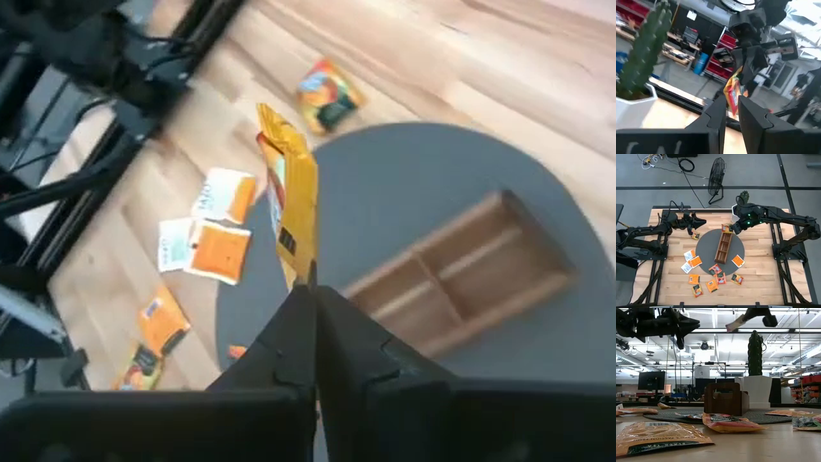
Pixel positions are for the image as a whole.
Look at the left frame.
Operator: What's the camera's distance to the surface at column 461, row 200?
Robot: about 38.3 centimetres
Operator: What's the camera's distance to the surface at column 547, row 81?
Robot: about 37.3 centimetres
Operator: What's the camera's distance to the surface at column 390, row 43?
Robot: about 45.1 centimetres
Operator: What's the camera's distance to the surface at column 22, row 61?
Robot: about 74.3 centimetres
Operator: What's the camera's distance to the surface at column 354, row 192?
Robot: about 43.2 centimetres
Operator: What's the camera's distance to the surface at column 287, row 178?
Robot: about 12.0 centimetres
